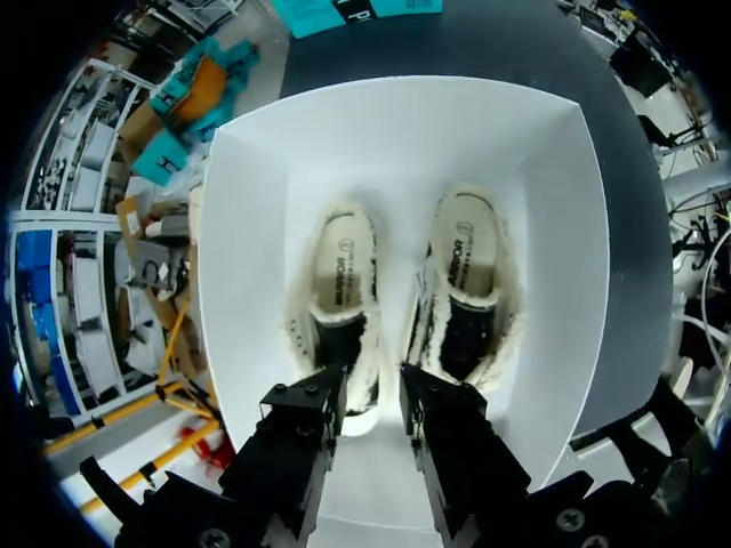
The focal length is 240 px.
1. Depth check: is point 264,101 in front of point 482,337 from the camera's point of view? Reply YES or NO.
NO
2. Depth of point 176,210 from the viewer?
Looks like 105.5cm.
3. dist point 176,210 to point 530,279?
Estimated: 165.3cm.
4. Please determine how far apart point 235,303 and point 264,101 are.
About 158.3cm.
5. From this vantage point, how far off is point 170,239?
Roughly 105.8cm from the viewpoint.
6. Give me the depth of point 235,303.
It's roughly 19.1cm from the lens.
